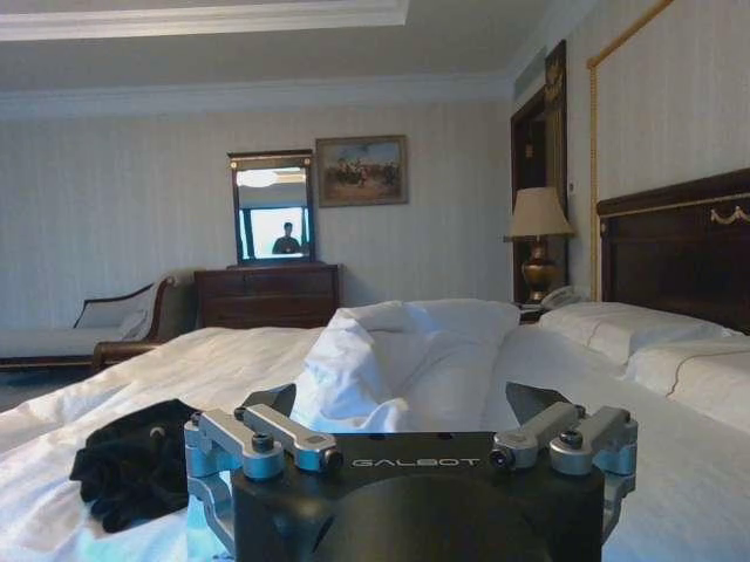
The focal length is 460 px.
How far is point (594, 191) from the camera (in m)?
2.570
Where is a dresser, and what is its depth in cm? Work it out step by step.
Pixel: (295, 295)
Edges: (200, 302), (338, 293)
Size in pixels = sqrt((338 - 200)^2 + (302 - 293)^2) = 138 px
True size: about 110.8 cm
Depth = focal length * true size / size in pixels = 460 * 110.8 / 138 = 369.3 cm
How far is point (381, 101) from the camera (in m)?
4.046
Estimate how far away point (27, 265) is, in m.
4.137
